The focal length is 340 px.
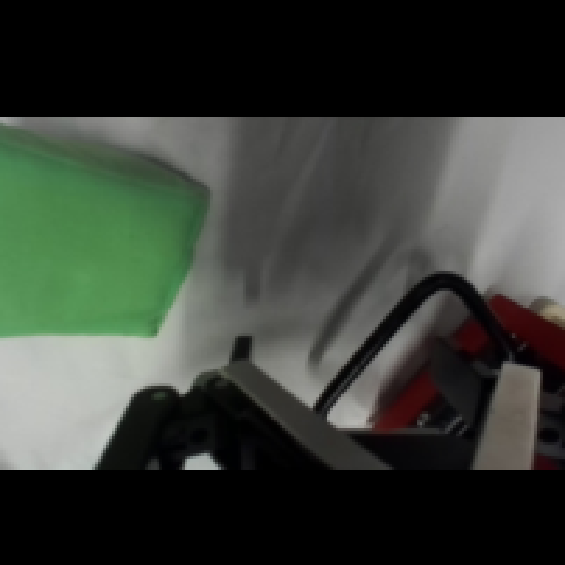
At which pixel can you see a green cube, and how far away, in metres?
(65, 239), 0.127 metres

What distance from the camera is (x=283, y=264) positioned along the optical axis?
0.612ft

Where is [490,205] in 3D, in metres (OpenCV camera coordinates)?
(0.114, -0.042, 0.191)

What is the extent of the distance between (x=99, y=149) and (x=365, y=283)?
148mm

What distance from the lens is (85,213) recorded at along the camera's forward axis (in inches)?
5.03

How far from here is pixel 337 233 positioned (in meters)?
0.185

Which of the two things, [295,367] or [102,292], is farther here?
[295,367]

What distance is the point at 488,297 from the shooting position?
0.689 ft

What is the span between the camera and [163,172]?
0.521 feet

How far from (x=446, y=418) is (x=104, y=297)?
19.3 cm

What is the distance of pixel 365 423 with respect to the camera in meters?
0.231

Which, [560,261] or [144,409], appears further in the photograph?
[560,261]

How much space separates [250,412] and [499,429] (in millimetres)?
61

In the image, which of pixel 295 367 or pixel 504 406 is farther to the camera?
pixel 295 367

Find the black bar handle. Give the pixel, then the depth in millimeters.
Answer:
(406, 317), 162 millimeters

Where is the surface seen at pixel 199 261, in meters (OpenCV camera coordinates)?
(-0.044, -0.011, 0.180)

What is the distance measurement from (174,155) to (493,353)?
0.195 meters

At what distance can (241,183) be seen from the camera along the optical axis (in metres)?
0.170

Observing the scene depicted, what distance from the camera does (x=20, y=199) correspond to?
11.4 cm
